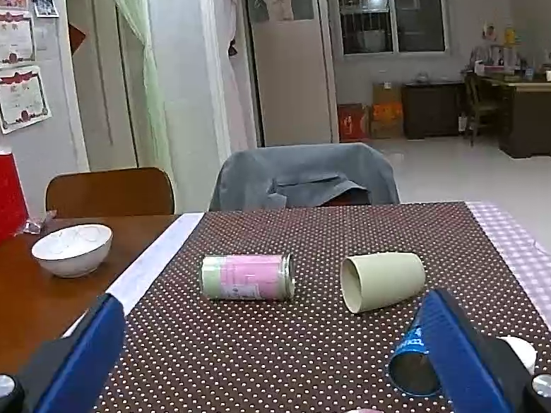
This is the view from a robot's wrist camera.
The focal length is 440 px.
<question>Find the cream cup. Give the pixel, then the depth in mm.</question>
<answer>(381, 281), 549 mm</answer>
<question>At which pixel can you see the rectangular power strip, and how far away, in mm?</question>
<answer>I don't see the rectangular power strip anywhere in the frame.</answer>
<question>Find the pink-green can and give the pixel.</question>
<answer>(246, 275)</answer>
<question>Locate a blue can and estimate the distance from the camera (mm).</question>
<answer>(412, 362), 397 mm</answer>
